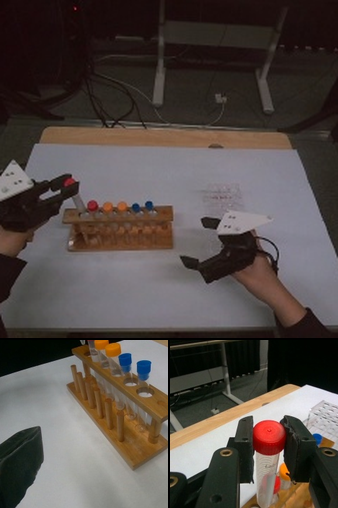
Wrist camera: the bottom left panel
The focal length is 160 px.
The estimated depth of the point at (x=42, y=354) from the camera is 110.6 cm.
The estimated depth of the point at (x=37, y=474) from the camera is 23.6 cm.
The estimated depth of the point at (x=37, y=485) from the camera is 22.4 cm.
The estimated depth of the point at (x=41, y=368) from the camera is 46.6 cm.
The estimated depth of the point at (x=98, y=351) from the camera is 23.1 cm.
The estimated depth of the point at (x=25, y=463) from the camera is 7.2 cm.
